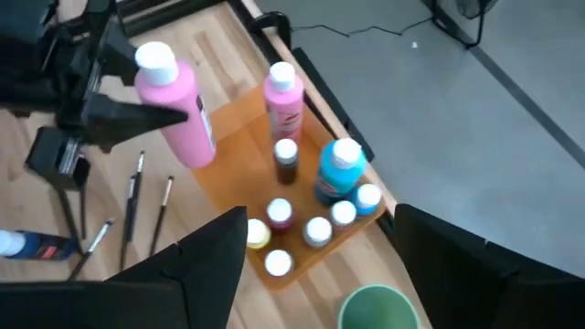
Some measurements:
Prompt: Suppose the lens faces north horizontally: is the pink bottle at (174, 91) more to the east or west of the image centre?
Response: west

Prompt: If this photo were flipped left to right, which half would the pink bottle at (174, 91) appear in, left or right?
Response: right

